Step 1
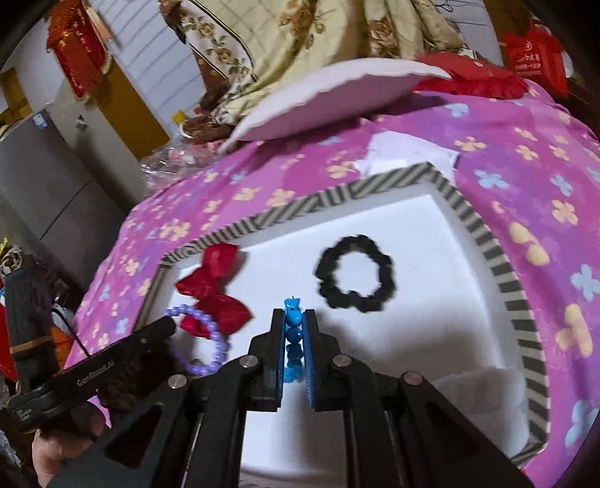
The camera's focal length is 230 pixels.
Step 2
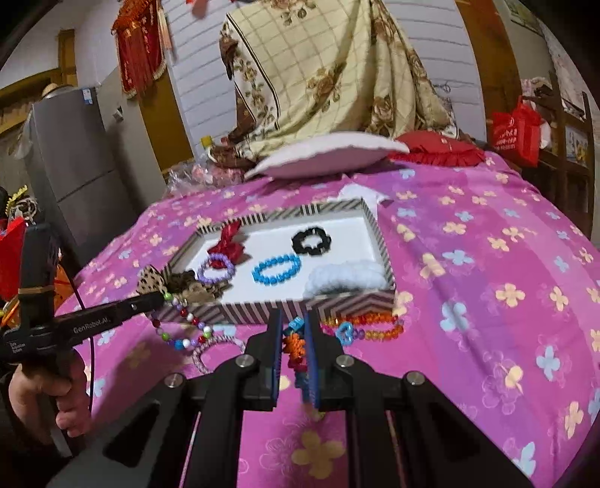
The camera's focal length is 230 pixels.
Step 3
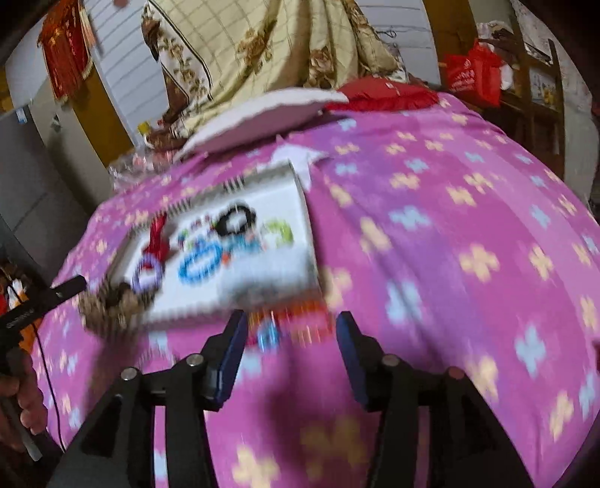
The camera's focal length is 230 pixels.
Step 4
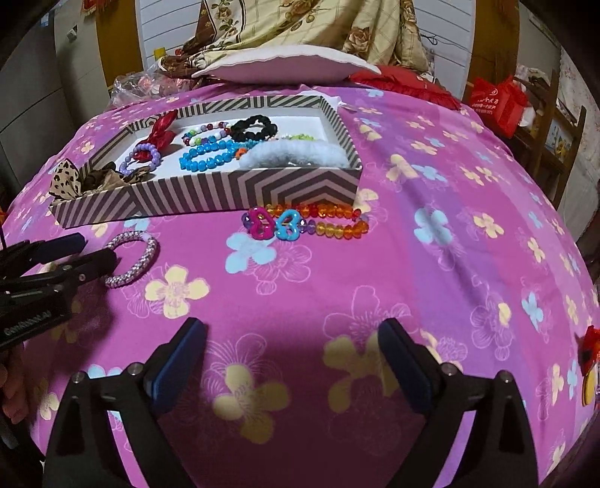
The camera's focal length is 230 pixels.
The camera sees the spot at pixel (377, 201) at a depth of 182 mm.
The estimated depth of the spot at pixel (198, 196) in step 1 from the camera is 484 mm.
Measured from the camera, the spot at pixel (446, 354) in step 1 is 105 mm away.
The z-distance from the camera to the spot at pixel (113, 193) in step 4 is 146 mm.
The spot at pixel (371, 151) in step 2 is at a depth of 510 mm.
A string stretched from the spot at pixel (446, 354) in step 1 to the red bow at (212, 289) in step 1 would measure 205 mm.
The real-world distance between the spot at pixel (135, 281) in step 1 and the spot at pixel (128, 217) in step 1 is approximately 480 mm.
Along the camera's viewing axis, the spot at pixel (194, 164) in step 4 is 208 mm out.
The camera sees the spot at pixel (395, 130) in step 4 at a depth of 297 mm.
